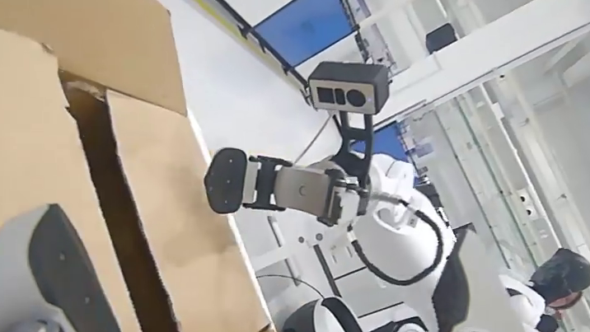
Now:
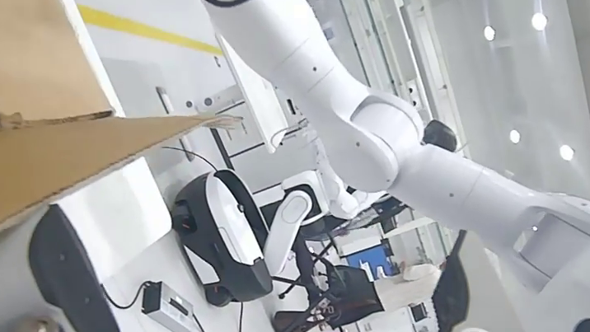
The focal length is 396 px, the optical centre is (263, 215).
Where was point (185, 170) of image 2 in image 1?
[293, 295]
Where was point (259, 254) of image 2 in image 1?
out of view
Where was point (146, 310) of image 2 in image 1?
out of view
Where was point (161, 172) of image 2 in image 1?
[269, 298]
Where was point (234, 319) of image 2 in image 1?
out of view
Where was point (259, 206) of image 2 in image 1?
out of view
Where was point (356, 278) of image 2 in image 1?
out of view
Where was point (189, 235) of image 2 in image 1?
out of view
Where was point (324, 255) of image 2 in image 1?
out of view
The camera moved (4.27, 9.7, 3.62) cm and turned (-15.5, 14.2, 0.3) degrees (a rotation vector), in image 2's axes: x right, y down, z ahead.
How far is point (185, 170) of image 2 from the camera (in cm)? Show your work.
Same point in image 1: (293, 295)
Lens distortion: small
Corrected for the turn = (293, 295) rotated by (15.5, -14.2, -0.3) degrees = (194, 187)
Shift in y = 187 − 170 = 17 px
Pixels from centre = 187 − 215 = -28 px
Depth = (focal length × move down − pixels from centre × move ahead) ÷ shift = (396 × 9.7 − (-28) × 3.62) ÷ 17 = (3841.2 − (-101.36)) ÷ 17 = 3942.56 ÷ 17 = 231.9 cm
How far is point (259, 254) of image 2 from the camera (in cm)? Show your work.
Same point in image 1: out of view, so can't triangulate
Depth ≈ 207.1 cm
